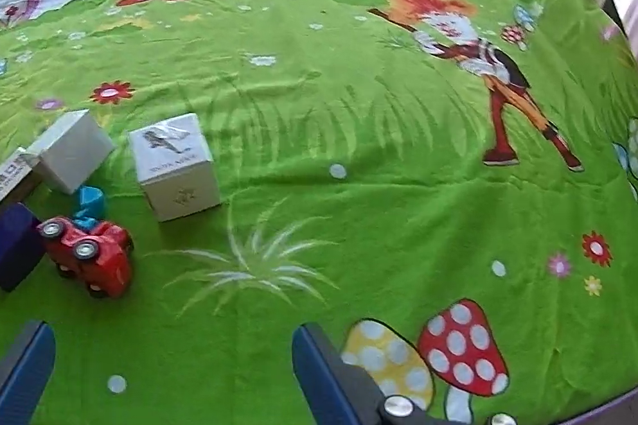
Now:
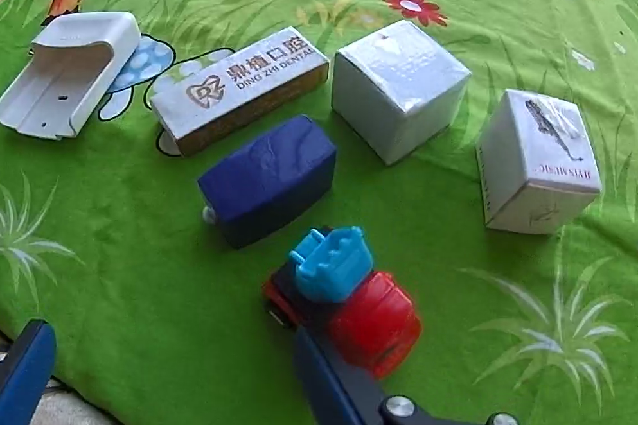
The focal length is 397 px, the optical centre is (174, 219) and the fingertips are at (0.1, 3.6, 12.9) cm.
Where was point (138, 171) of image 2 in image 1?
out of view
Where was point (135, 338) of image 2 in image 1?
out of view
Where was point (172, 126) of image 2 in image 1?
out of view
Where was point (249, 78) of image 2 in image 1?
out of view
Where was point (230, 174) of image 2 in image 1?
out of view
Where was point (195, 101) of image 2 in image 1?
out of view
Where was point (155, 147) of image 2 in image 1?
out of view
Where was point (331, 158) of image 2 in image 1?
[33, 223]
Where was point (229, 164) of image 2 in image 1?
out of view
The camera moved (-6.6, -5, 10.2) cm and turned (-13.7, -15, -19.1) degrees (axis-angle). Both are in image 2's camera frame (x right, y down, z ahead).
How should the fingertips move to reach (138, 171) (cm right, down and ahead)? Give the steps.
Match in image 1: out of view, so can't triangulate
Estimated depth: about 17.9 cm
Right of the camera = (x - centre x) * depth / focal length = (138 - 174) * 17.9 / 397 = -1.6 cm
Down from the camera = (y - centre y) * depth / focal length = (171 - 219) * 17.9 / 397 = -2.2 cm
From the fingertips = (right, down, depth) - fingertips = (-1.6, -2.2, 17.9) - (0.1, 3.6, 12.9) = (-1.7, -5.8, 5.0) cm
Between the fingers? no
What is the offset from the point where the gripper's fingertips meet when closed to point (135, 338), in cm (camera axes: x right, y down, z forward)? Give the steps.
Match in image 1: out of view, so can't triangulate
Estimated depth: about 15.2 cm
Right of the camera = (x - centre x) * depth / focal length = (135 - 174) * 15.2 / 397 = -1.5 cm
Down from the camera = (y - centre y) * depth / focal length = (338 - 219) * 15.2 / 397 = 4.6 cm
From the fingertips = (right, down, depth) - fingertips = (-1.5, 4.6, 15.2) - (0.1, 3.6, 12.9) = (-1.6, 1.0, 2.3) cm
Between the fingers? no
